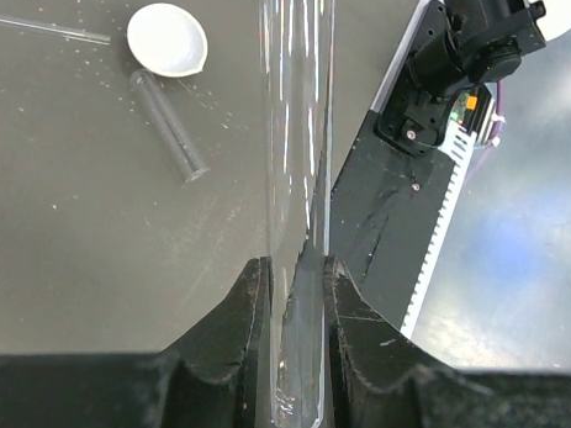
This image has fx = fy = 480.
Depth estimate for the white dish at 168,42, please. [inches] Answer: Approximately 15.9in
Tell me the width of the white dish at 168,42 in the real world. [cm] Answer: Approximately 6.5cm
